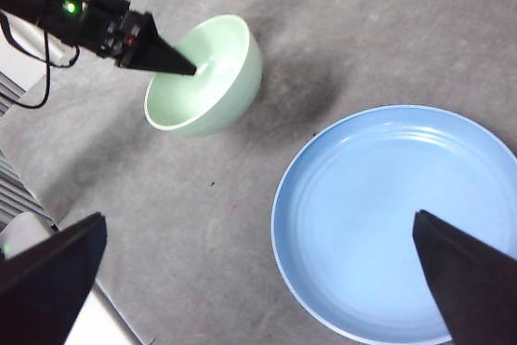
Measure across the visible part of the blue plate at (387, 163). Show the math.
Actual size ≈ 19.6 cm
Opposite edges: (305, 309), (493, 134)
Size in the image = √((493 - 305)² + (309 - 134)²) = 257 px
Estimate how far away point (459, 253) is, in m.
0.097
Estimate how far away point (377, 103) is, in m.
0.420
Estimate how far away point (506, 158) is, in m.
0.316
